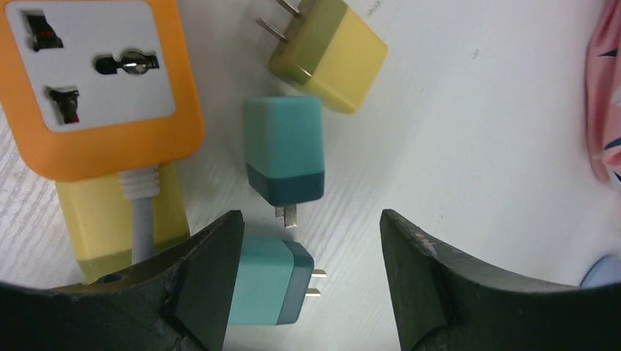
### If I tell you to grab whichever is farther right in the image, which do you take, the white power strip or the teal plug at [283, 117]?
The teal plug.

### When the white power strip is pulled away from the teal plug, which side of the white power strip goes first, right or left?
Left.

